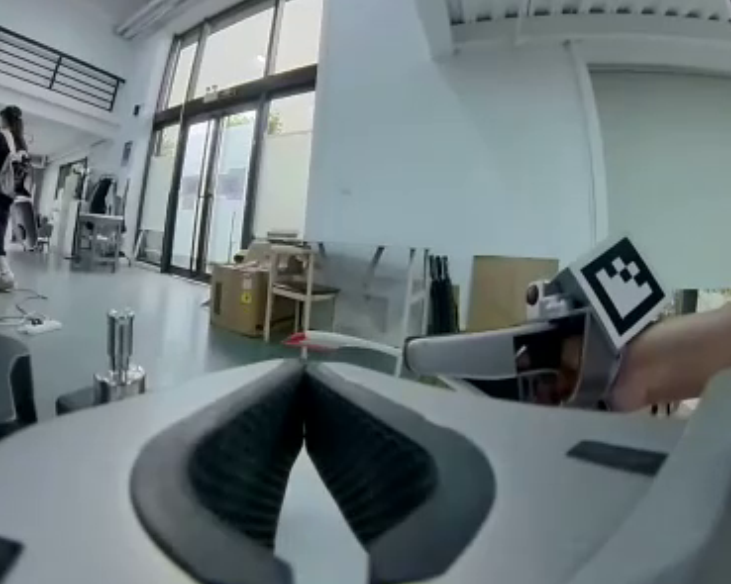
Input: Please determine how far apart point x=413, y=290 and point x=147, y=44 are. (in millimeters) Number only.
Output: 6300
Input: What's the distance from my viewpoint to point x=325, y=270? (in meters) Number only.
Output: 2.245
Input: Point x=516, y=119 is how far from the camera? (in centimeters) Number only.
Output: 194.2
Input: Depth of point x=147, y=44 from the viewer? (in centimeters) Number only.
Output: 329.6
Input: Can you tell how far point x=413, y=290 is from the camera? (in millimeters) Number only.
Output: 2094
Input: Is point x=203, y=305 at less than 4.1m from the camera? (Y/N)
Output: Y
